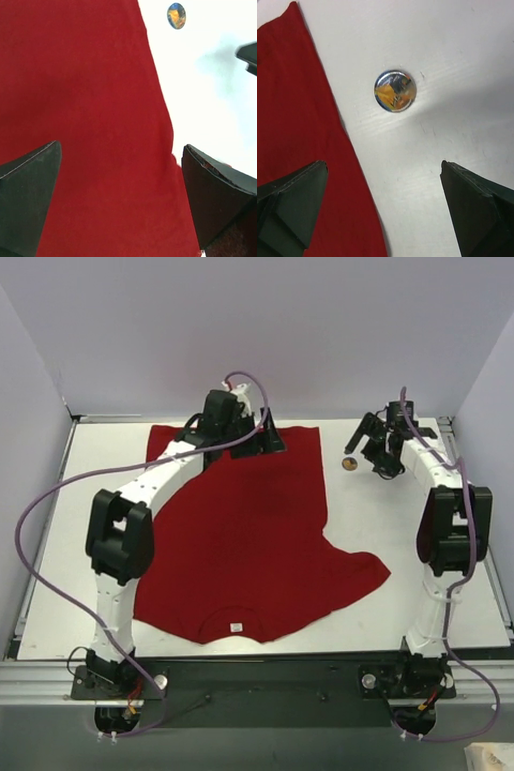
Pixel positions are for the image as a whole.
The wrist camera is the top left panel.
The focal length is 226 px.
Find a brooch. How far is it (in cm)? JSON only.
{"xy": [176, 15], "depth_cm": 39.4}
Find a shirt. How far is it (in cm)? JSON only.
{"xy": [50, 86], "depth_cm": 28.1}
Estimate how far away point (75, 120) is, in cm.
30.0
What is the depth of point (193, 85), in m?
0.420
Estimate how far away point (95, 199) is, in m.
0.316
